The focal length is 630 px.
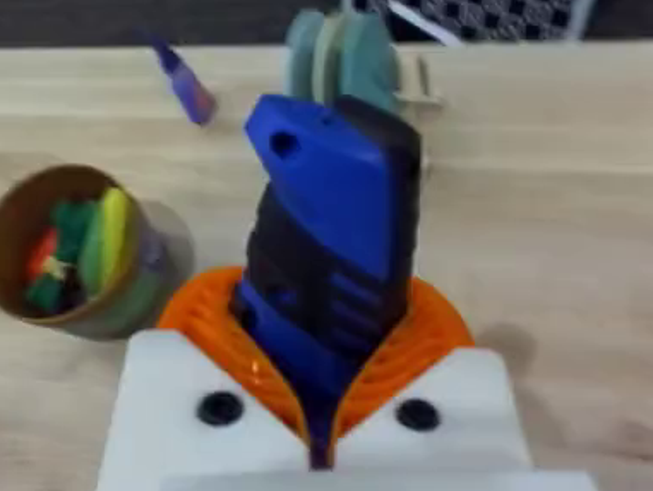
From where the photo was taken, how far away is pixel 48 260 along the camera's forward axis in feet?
1.659

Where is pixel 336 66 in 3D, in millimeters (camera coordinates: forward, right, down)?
(502, 8, -144)

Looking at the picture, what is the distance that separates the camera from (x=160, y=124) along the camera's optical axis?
637 mm

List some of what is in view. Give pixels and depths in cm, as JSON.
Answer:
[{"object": "screwdriver", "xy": [331, 270], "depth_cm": 15.5}]

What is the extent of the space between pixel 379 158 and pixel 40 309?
461mm

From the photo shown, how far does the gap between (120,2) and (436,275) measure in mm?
1832

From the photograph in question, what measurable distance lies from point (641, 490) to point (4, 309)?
0.494 meters

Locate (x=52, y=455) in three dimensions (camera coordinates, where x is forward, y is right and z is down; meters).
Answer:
(0.531, -0.236, 0.181)

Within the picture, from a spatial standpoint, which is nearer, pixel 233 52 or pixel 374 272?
pixel 374 272

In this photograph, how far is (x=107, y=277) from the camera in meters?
0.483

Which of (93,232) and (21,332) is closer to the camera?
(93,232)

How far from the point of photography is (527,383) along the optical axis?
49.5 centimetres

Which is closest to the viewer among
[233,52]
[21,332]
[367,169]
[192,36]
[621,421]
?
[367,169]

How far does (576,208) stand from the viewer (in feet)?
1.768

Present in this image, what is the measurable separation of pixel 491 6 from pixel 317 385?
4.694 feet

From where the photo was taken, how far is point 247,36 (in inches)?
73.67

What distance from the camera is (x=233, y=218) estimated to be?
0.586 m

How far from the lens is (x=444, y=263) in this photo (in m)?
0.540
